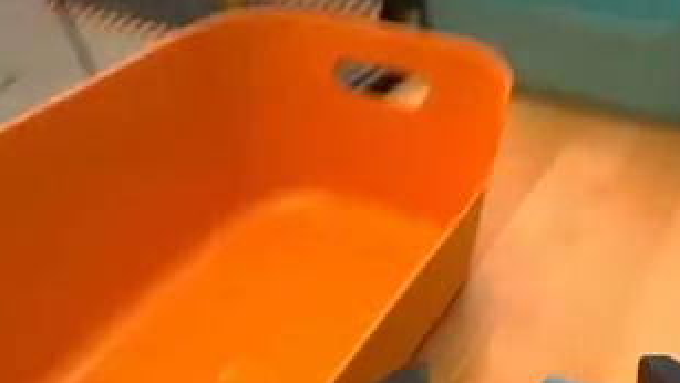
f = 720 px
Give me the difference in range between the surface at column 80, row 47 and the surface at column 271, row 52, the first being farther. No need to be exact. 261 cm.
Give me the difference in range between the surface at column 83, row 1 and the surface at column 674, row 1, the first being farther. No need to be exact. 284 cm.
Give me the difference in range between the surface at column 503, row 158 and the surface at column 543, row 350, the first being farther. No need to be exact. 15 cm.
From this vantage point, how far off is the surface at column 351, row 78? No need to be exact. 45 cm or so.
